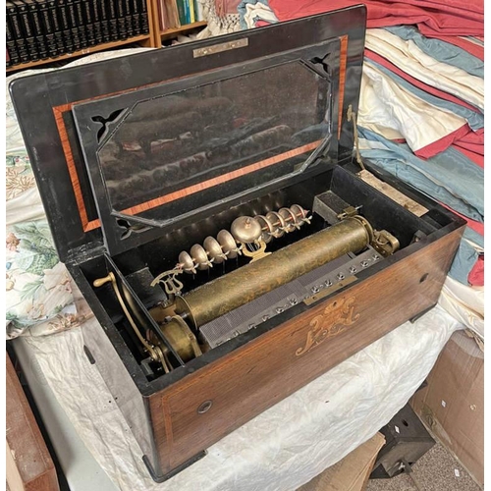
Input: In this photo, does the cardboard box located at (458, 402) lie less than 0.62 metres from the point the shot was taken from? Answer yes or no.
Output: No
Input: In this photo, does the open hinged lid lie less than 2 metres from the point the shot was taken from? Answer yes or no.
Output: Yes
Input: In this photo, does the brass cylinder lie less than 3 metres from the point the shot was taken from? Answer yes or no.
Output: Yes
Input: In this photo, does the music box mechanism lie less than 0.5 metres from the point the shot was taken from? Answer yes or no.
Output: No
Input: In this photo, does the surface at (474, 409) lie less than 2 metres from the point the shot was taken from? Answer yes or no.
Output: Yes
